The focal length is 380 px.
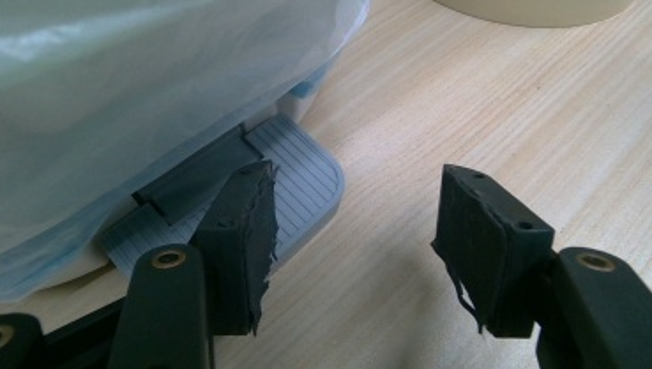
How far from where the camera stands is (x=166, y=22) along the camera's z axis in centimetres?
6.2

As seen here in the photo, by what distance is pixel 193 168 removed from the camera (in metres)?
0.123

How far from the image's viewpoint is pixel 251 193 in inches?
3.17

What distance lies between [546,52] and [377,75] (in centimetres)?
8.0

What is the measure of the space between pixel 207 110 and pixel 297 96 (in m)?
0.045

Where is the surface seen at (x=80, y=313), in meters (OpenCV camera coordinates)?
(-0.071, 0.037, 0.111)

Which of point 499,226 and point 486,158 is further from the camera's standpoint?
point 486,158

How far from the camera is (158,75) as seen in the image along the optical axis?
0.230 feet

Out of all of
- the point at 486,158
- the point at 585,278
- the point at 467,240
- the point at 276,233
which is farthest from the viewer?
the point at 486,158

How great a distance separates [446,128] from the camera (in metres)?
0.148

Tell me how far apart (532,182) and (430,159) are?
1.41 inches

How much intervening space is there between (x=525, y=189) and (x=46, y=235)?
0.139 meters

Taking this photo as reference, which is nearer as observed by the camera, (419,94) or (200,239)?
(200,239)

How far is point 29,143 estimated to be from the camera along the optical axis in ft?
0.211

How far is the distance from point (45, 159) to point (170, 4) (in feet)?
0.121

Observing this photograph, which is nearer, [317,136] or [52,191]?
[52,191]

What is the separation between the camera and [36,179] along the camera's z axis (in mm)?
71

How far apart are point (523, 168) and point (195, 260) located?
119 millimetres

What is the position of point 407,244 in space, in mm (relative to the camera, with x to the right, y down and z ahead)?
(26, 19, 121)

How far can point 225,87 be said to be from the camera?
0.276 feet

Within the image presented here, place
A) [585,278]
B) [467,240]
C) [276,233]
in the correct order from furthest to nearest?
1. [276,233]
2. [467,240]
3. [585,278]

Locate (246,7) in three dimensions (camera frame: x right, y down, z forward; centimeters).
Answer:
(-1.5, -3.3, 7.0)

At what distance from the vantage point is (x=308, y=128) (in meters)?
0.148
